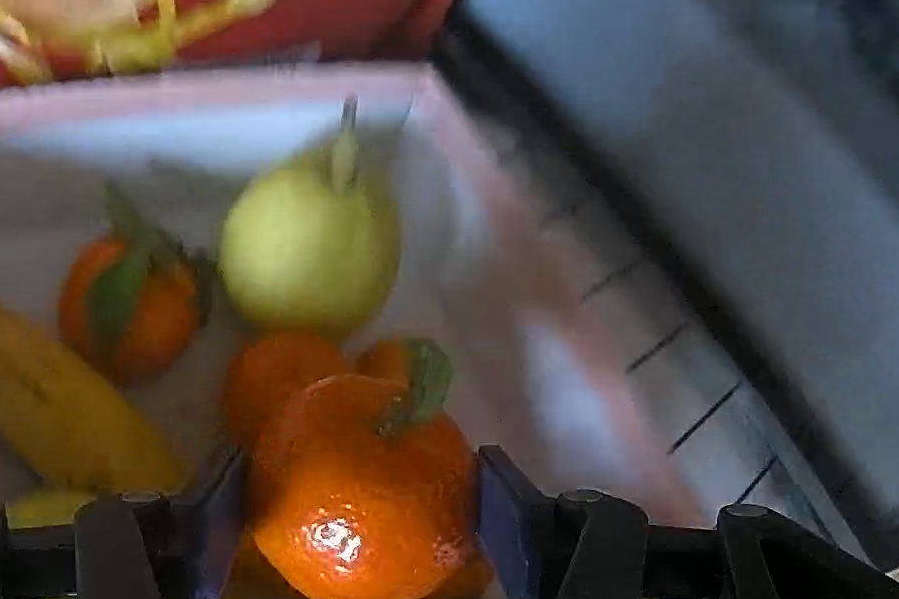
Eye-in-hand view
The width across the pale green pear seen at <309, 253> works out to 62 millimetres.
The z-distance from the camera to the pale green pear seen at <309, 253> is 224 millimetres.
